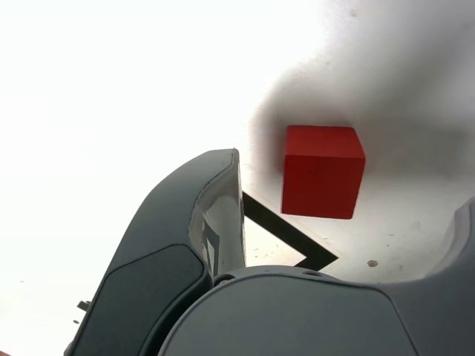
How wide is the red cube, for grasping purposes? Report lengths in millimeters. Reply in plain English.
The red cube has a width of 39 millimetres.

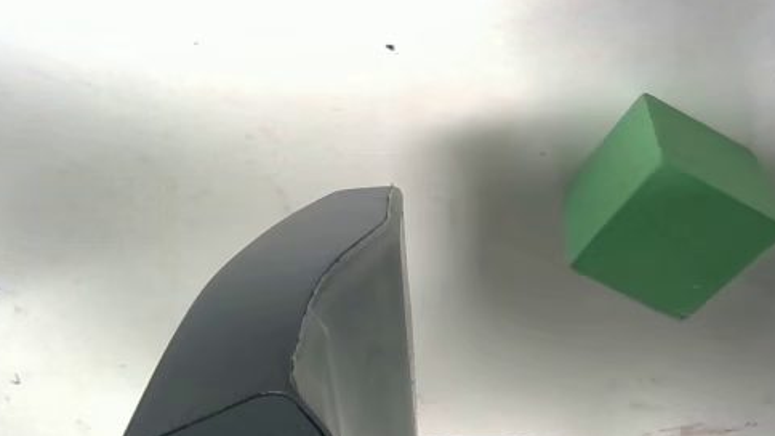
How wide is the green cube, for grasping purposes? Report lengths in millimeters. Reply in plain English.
The green cube has a width of 55 millimetres.

